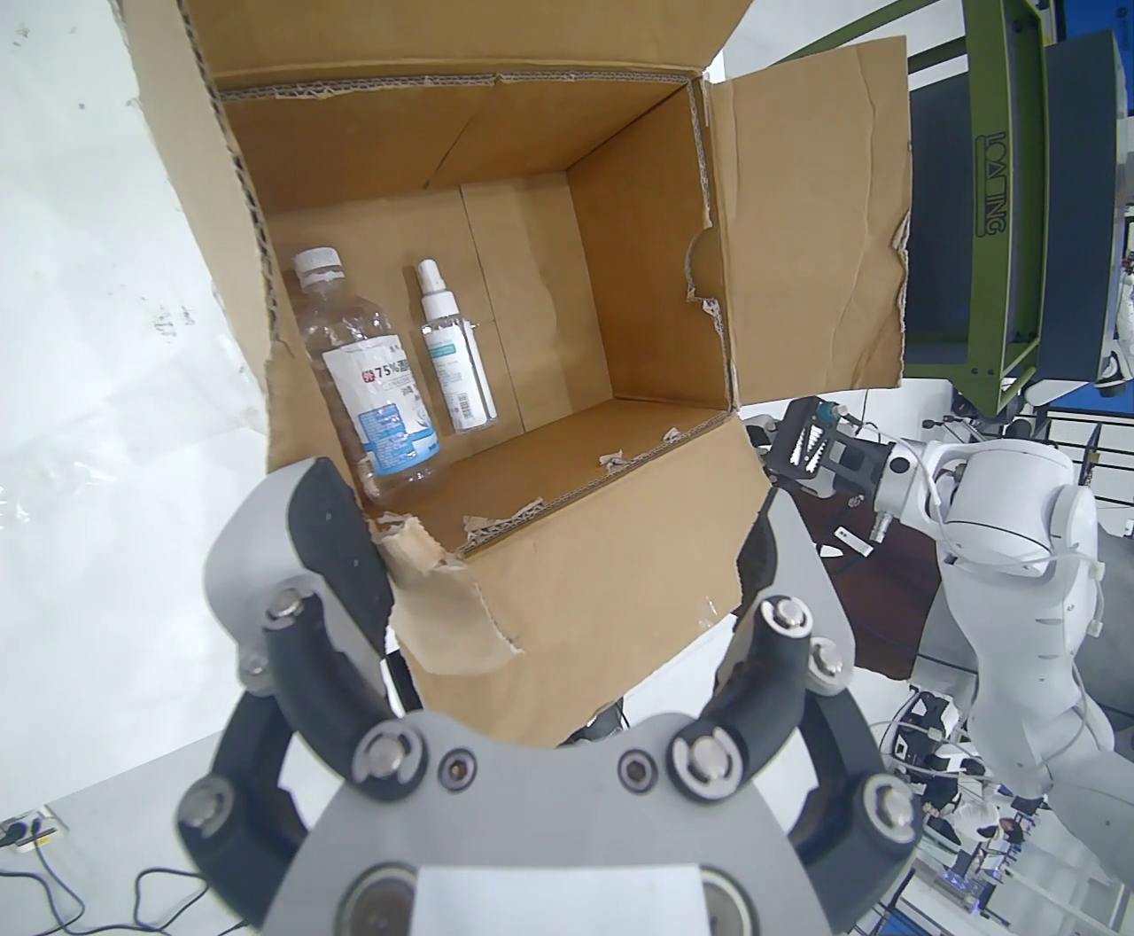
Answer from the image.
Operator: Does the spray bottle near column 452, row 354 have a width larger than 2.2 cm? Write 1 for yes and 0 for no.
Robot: 1
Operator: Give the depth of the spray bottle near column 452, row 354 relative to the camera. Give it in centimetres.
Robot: 33.4 cm
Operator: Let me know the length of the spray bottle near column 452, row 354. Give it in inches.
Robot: 5.3 in
